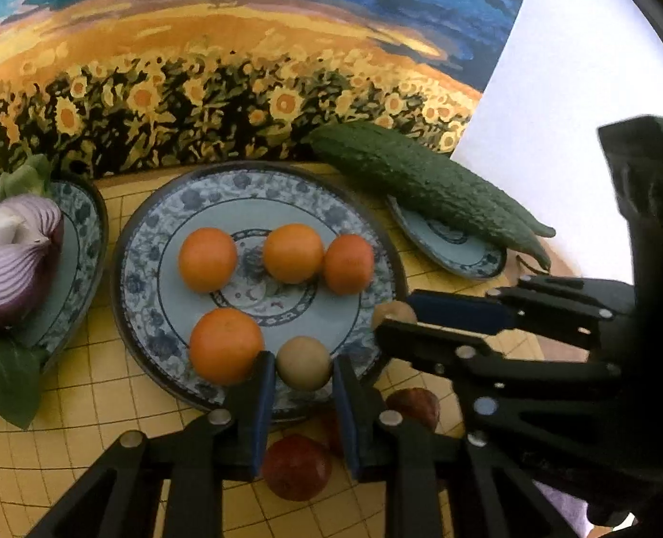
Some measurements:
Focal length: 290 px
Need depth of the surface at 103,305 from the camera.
Approx. 5 inches

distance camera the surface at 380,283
Approx. 7 inches

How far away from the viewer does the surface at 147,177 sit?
Approx. 8 inches

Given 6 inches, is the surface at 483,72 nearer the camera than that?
No

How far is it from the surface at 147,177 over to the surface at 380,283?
Approx. 8 inches

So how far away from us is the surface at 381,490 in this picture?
Approx. 5 inches

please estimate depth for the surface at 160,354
Approx. 5 inches

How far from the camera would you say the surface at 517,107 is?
Approx. 11 inches

